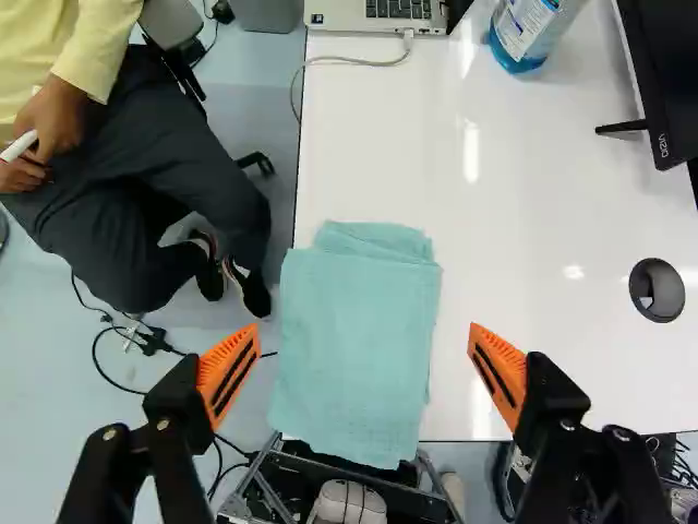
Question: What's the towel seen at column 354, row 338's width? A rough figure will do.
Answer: About 18 centimetres, judging by the image.

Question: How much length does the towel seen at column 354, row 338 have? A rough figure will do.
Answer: Around 28 centimetres, longest side.

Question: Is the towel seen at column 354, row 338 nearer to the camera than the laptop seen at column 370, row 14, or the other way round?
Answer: Going with the towel.

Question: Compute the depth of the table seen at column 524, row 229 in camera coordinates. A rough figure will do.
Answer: 36 centimetres.

